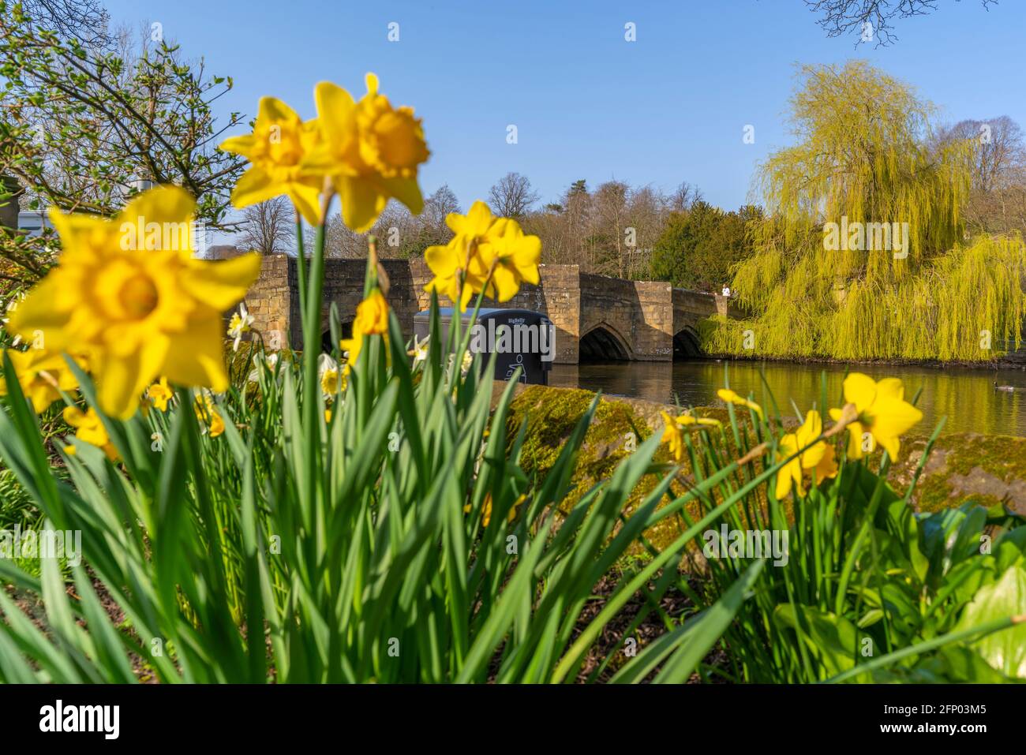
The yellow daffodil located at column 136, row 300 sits 39.6 cm from the camera.
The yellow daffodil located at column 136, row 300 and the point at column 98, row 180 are 22.9 cm apart.
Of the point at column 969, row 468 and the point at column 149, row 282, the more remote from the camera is the point at column 969, row 468.
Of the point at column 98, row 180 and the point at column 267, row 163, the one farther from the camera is the point at column 98, row 180.
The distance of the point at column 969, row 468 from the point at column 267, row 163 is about 35.1 cm.
